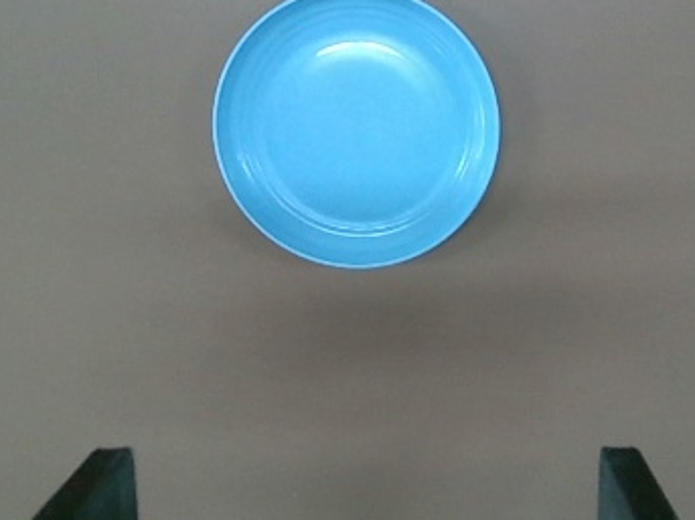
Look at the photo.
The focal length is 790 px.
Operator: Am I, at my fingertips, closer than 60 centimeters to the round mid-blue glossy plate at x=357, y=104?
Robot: Yep.
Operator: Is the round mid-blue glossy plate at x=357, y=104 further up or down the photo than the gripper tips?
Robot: Up.
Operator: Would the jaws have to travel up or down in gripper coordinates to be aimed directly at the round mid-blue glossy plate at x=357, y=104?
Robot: Up.
